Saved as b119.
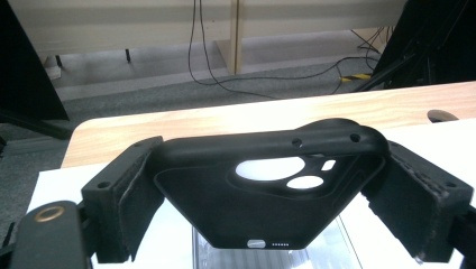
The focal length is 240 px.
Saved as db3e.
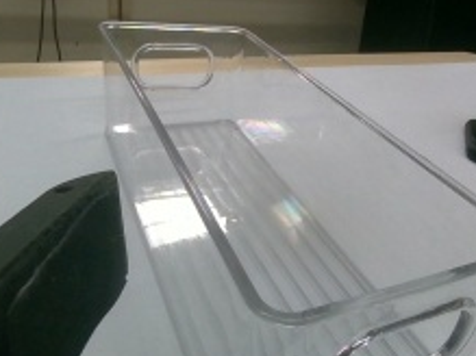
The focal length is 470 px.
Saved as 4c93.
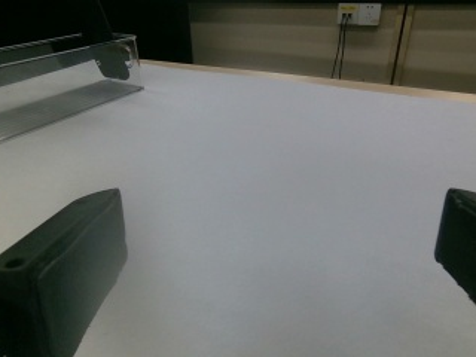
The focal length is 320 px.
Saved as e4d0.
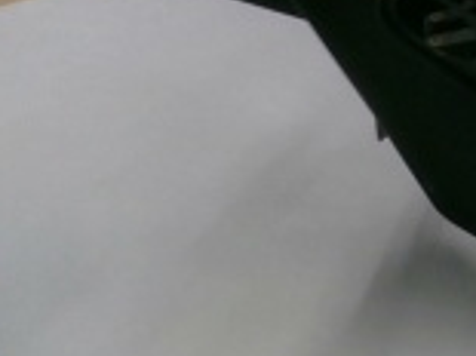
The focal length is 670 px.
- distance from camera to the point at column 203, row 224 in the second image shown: 13 centimeters
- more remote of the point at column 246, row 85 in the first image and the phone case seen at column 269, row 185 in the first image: the point at column 246, row 85 in the first image
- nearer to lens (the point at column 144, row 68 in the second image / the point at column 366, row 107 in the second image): the point at column 144, row 68 in the second image
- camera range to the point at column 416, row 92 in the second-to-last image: 45 centimeters
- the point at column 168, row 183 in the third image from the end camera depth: 18 centimeters
